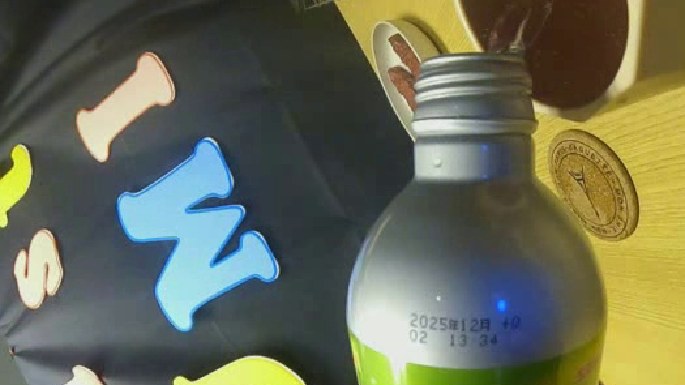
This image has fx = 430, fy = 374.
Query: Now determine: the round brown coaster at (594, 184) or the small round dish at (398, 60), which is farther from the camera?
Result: the small round dish
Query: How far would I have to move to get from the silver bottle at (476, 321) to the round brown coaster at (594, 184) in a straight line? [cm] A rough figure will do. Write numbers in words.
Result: twenty-seven centimetres
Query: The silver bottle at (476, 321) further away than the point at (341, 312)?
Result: no
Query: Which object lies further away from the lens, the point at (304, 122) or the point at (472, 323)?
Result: the point at (304, 122)
